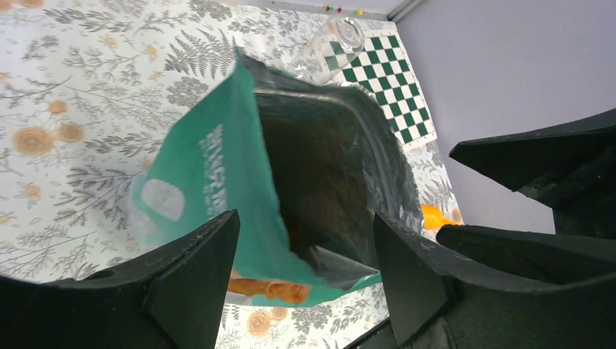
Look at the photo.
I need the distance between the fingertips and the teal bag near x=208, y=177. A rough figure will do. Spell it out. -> Nine centimetres.
